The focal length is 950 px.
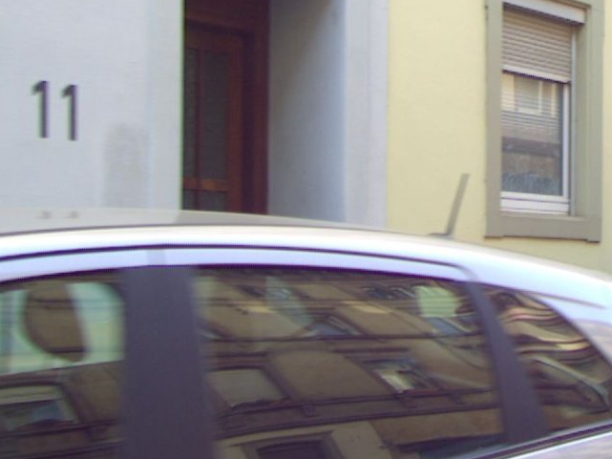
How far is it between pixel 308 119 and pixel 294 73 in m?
0.40

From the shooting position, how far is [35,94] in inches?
213

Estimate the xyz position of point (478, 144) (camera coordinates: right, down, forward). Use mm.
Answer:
(1334, -628, 7158)

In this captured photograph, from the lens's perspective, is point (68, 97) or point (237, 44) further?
point (237, 44)

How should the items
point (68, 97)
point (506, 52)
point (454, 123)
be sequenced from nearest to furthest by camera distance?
point (68, 97), point (454, 123), point (506, 52)

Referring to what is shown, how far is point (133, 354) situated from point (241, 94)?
179 inches

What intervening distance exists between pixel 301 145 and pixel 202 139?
0.75 metres

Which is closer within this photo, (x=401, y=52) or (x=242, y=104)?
(x=401, y=52)

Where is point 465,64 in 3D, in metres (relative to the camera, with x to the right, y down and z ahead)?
(1.21, -1.19, 7.06)

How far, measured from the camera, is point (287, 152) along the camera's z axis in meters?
7.11

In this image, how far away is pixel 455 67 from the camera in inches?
276

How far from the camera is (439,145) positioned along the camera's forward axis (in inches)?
273

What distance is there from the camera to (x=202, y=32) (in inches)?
286

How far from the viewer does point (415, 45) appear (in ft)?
22.4

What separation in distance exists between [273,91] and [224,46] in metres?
0.49

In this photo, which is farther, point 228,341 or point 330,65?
point 330,65

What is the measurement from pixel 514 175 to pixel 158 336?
5.59 meters

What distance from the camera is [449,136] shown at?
6986 mm

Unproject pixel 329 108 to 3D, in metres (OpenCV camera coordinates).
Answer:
(0.19, -0.81, 6.65)

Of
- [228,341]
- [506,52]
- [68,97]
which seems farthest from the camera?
[506,52]

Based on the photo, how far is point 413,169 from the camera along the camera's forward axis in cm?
682

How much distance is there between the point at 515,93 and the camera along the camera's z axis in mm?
7645

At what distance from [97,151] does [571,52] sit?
4.26 m
